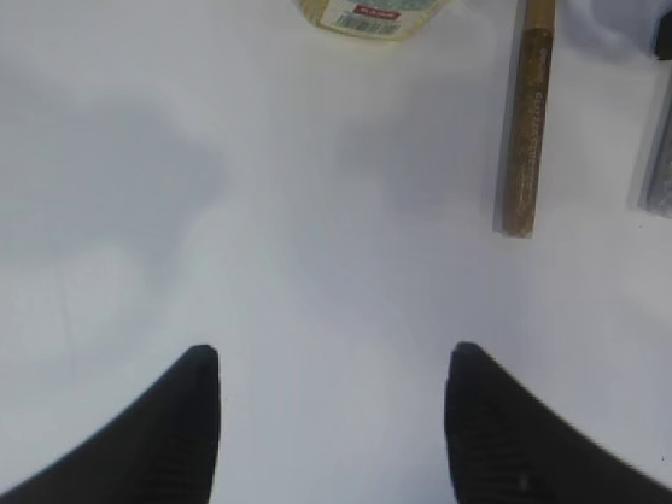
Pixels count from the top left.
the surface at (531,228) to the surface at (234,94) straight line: 0.151 m.
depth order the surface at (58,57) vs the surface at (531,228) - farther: The surface at (531,228).
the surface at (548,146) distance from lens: 0.292 m.
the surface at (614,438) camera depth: 0.311 m.
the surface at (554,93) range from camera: 0.291 m.
